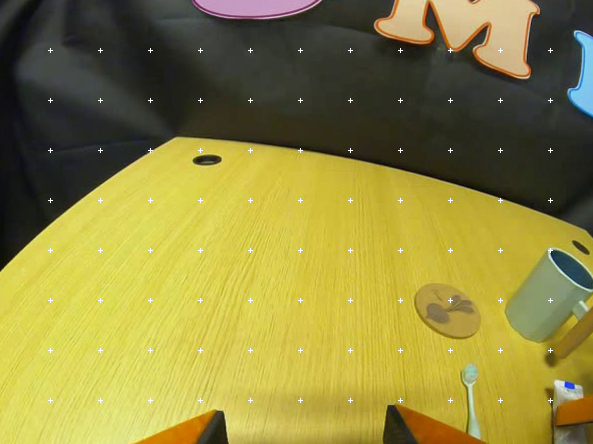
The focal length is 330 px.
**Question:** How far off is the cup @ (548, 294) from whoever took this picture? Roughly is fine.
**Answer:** About 25 cm.

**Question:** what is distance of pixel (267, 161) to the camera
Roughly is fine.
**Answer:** Roughly 61 cm from the viewpoint.

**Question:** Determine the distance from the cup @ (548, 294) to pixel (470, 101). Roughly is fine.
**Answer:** Around 49 cm.

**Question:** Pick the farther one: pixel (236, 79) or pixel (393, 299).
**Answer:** That would be pixel (236, 79).

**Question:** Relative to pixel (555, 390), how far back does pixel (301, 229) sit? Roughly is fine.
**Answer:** 21 cm, approximately.

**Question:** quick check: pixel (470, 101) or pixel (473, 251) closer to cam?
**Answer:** Should be pixel (473, 251).

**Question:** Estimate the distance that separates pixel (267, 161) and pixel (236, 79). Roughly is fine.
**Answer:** Roughly 22 cm.

